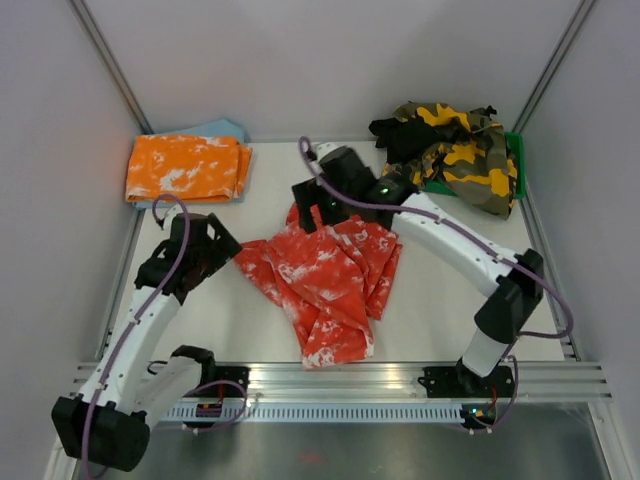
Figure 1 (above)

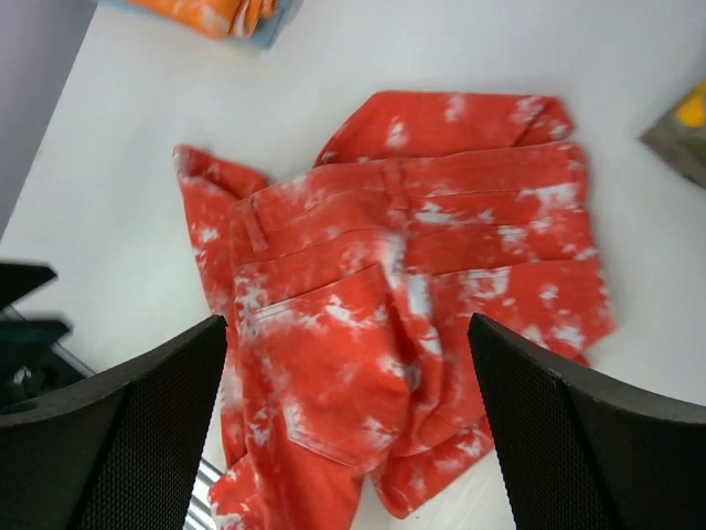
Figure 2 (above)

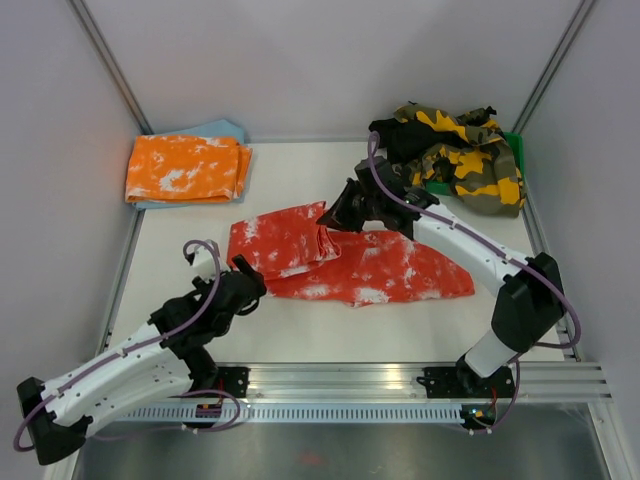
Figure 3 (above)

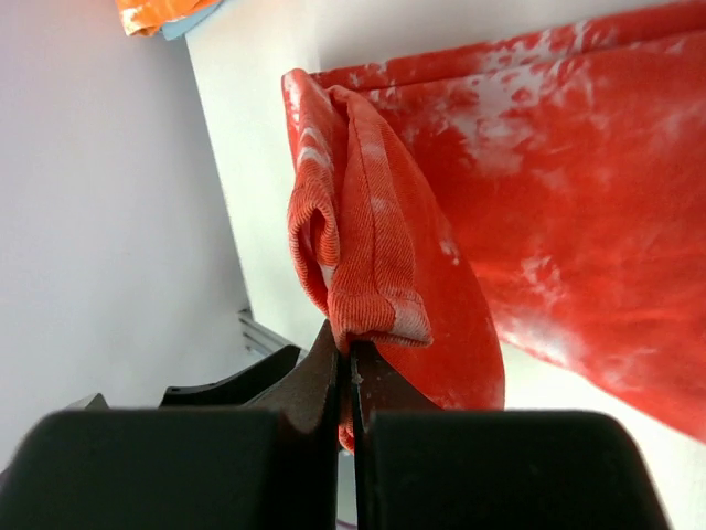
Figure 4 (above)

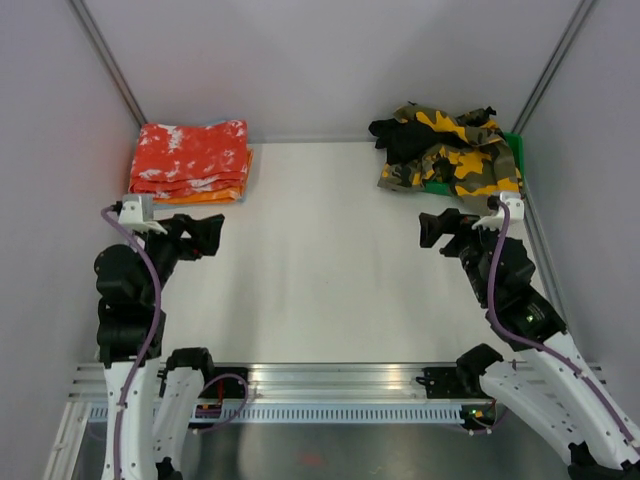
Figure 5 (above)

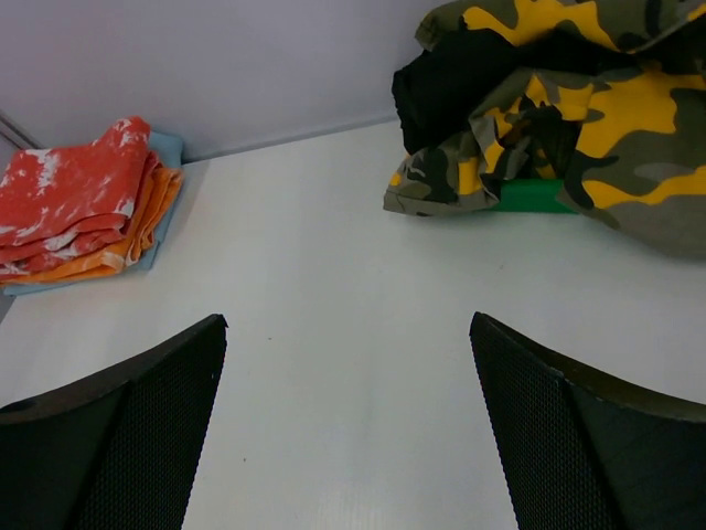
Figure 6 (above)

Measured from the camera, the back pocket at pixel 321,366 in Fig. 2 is 403 mm away.
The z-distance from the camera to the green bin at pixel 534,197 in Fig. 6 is 450 mm.
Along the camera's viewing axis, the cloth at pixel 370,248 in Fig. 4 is 135 mm out.
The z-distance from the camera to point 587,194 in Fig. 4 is 248 mm.
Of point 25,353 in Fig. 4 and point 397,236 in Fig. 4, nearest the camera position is point 397,236 in Fig. 4.
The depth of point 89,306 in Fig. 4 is 627 mm.
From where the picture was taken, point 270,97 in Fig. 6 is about 695 mm away.
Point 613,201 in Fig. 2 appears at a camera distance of 388 mm.
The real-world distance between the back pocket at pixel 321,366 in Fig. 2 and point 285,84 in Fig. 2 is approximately 322 mm.
